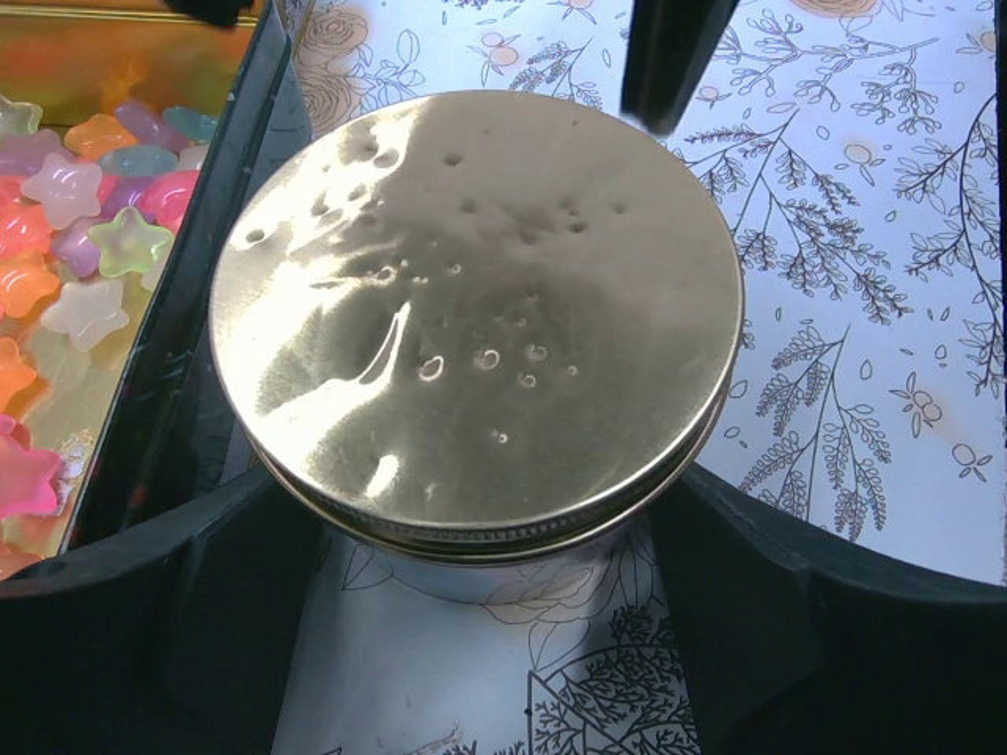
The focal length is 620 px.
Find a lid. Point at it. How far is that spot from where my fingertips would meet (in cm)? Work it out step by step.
Where the fingertips would meet: at (485, 458), depth: about 14.9 cm
Lid: at (477, 299), depth: about 9.2 cm
Ahead = object depth - fingertip depth = 9.2 - 14.9 = -5.7 cm
Right of the fingertips: about -0.1 cm
Down from the fingertips: about -3.0 cm
Total distance = sqrt(ahead^2 + right^2 + down^2) = sqrt((-5.7)^2 + (-0.1)^2 + (-3.0)^2) = 6.4 cm
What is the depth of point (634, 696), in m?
0.13
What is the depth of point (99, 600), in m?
0.06
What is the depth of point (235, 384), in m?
0.09
